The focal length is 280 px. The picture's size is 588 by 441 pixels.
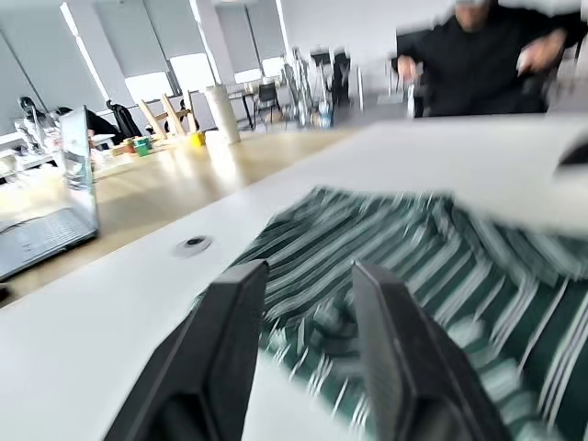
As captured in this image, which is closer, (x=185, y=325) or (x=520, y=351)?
(x=185, y=325)

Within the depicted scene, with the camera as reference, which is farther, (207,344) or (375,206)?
(375,206)

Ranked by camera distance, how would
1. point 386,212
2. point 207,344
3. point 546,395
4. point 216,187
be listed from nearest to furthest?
point 207,344 < point 546,395 < point 386,212 < point 216,187

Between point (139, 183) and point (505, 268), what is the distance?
0.811m

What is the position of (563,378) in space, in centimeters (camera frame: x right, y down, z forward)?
(15.0, 7.9, 15.6)

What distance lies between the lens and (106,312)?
0.301 m

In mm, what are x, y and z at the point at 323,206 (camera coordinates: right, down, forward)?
(32, -47, 383)

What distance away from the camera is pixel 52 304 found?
33.0cm

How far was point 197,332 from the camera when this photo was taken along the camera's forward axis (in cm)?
6.3

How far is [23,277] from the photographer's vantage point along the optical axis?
0.418 metres

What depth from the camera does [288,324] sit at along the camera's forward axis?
222mm

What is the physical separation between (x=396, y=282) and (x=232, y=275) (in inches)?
1.83

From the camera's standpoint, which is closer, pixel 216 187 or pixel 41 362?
pixel 41 362

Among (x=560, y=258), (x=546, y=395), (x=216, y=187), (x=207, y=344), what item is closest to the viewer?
(x=207, y=344)

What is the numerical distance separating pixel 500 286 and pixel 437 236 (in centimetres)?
7.6

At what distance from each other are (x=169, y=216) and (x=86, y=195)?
0.179 meters

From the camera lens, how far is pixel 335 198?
0.395 metres

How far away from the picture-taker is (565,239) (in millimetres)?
246

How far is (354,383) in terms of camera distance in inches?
6.94

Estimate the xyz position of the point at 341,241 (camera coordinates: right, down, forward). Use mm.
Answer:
(45, 1, 309)

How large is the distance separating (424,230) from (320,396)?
197 millimetres

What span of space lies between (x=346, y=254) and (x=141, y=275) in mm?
253

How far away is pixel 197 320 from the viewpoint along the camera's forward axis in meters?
0.066
